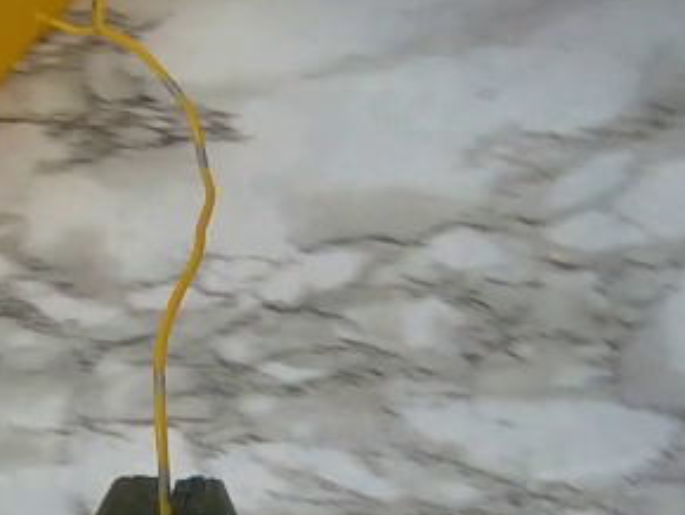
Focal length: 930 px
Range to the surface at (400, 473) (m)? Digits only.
0.277
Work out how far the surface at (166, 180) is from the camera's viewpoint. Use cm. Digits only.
31.5
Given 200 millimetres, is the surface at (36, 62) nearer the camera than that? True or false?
false
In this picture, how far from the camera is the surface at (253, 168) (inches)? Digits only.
12.4
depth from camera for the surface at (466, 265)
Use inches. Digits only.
11.7
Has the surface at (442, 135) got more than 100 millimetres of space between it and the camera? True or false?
true
